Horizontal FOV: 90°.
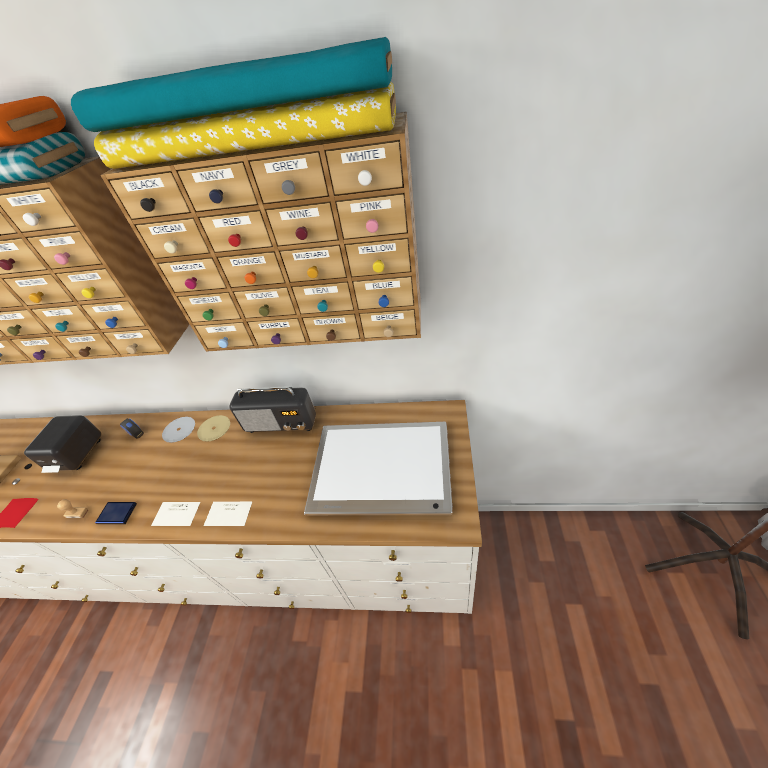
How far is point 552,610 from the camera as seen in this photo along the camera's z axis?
1580mm

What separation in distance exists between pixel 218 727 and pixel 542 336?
6.083ft

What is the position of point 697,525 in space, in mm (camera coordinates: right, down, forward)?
(1350, 609, 1640)

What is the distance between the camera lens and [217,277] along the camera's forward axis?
34.05 inches

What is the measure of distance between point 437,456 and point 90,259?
1.01 m

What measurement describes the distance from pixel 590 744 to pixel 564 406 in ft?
3.76

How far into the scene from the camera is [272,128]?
0.65 metres

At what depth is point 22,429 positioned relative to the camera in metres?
1.53

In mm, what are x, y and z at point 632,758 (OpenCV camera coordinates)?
(821, 1237, 1258)

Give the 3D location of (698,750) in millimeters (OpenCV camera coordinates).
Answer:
(1033, 1204, 1252)

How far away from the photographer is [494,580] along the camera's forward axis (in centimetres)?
168.9

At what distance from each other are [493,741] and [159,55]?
213.3 centimetres

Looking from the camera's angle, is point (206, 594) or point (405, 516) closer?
point (405, 516)

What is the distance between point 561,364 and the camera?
1.22 m

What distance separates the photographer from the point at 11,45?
0.74m

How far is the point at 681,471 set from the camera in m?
1.59

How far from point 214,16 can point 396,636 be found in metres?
1.97

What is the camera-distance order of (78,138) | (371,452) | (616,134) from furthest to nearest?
(371,452), (78,138), (616,134)

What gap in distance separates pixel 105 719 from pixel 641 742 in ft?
6.54

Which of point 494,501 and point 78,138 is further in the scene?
point 494,501

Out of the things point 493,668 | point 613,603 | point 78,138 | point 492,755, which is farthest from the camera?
point 613,603

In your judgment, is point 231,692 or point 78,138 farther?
point 231,692

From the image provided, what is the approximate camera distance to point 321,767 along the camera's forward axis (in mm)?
1340
